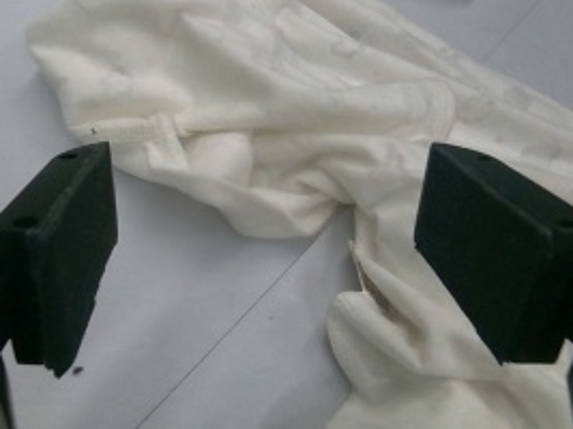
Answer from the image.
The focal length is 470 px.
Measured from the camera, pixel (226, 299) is 18.2 cm away.
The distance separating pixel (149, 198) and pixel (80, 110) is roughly 4.5 cm.
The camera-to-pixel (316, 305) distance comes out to 19.2 cm.
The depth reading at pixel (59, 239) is 7.4 cm.
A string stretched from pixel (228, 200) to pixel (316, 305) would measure 5.6 cm.
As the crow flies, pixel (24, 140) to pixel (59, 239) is 13.6 cm.
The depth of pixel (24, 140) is 18.5 cm.
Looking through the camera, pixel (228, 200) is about 18.1 cm away.
